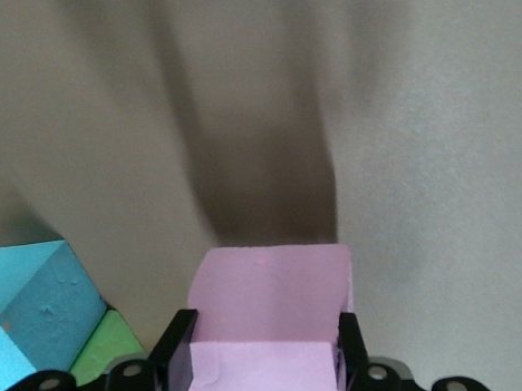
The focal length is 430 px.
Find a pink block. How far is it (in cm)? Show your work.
Position in the image: (273, 293)
Endpoints: (190, 293), (350, 293)
Size in the image = 350 − 190 = 160 px
Physical size ≈ 6.1 cm
Depth = focal length × physical size ÷ size in the image = 430 × 6.1 ÷ 160 = 16.4 cm
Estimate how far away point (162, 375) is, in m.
0.121
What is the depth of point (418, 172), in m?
0.206
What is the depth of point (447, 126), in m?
0.193
